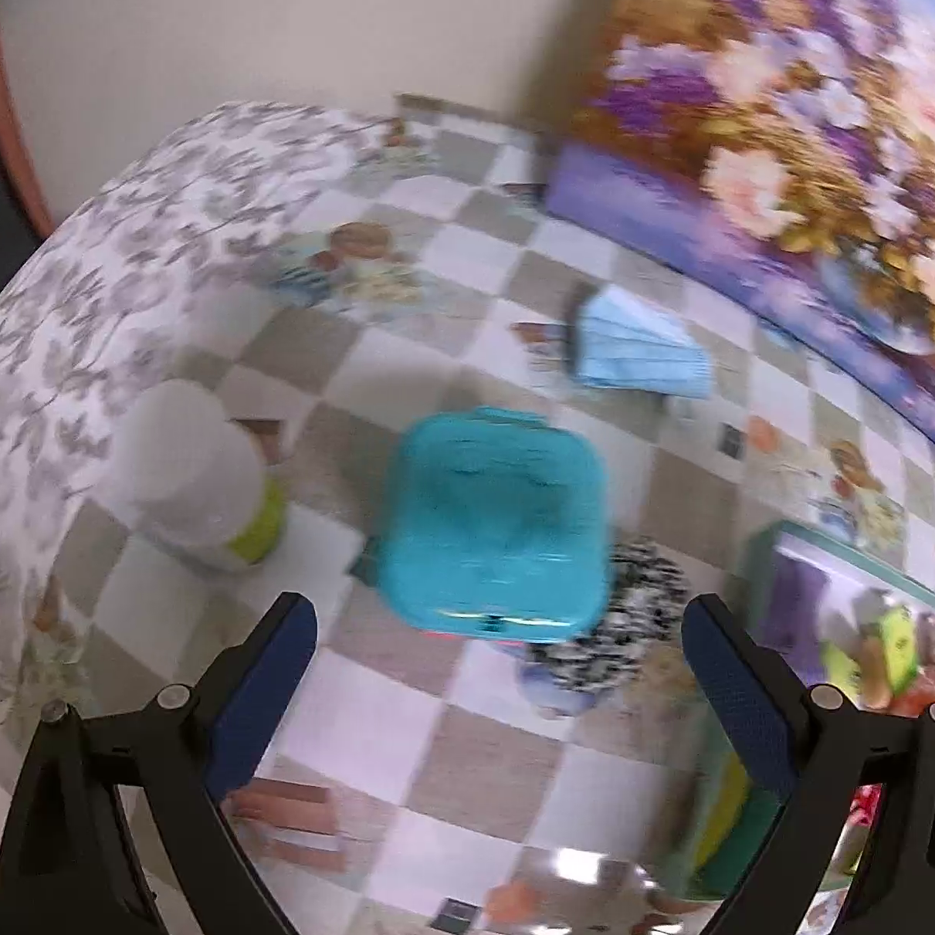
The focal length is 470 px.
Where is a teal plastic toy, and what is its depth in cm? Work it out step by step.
Location: (496, 541)
Edges: (387, 511), (607, 536)
Size in the image = √((607 − 387)² + (536 − 511)²) = 221 px
Physical size ≈ 7.9 cm
Depth = focal length × physical size ÷ size in the image = 470 × 7.9 ÷ 221 = 16.8 cm
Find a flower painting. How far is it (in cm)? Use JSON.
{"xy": [800, 127], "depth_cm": 23.3}
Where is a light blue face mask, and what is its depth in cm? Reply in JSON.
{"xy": [628, 346], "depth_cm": 28.5}
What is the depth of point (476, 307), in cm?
31.0
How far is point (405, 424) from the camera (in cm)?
26.8
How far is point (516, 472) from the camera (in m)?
0.17
